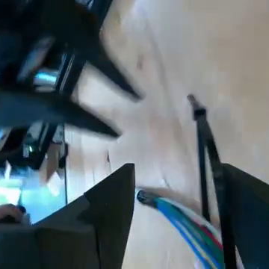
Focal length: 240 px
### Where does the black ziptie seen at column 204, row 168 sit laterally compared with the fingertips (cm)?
1.9 centimetres right

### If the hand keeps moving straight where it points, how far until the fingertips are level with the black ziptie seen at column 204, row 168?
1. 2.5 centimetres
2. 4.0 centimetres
2

